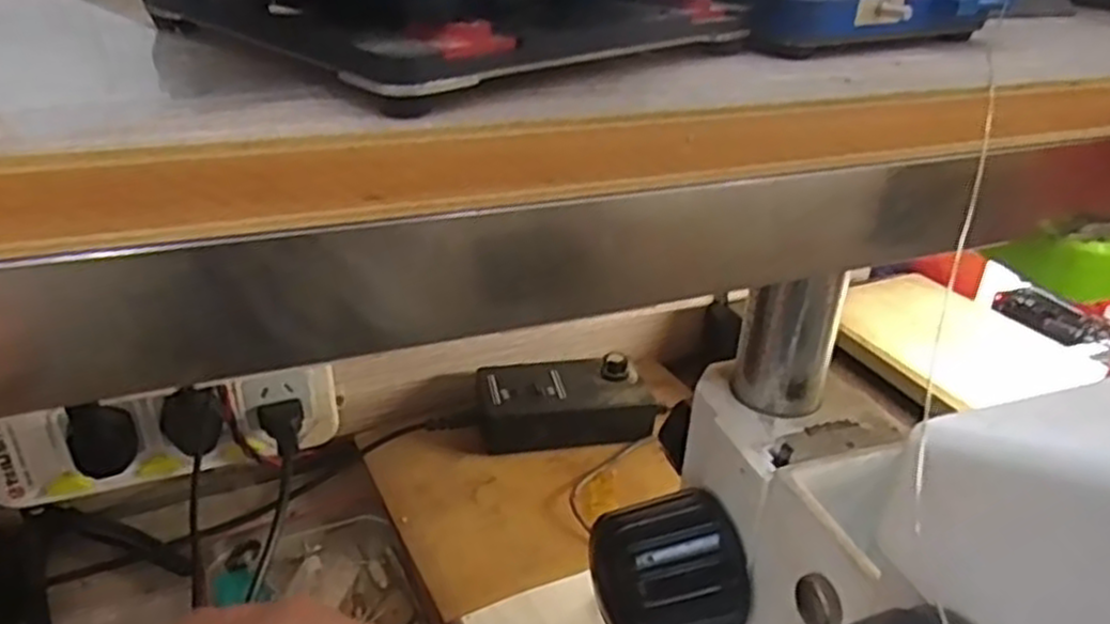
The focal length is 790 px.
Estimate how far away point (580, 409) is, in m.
0.498
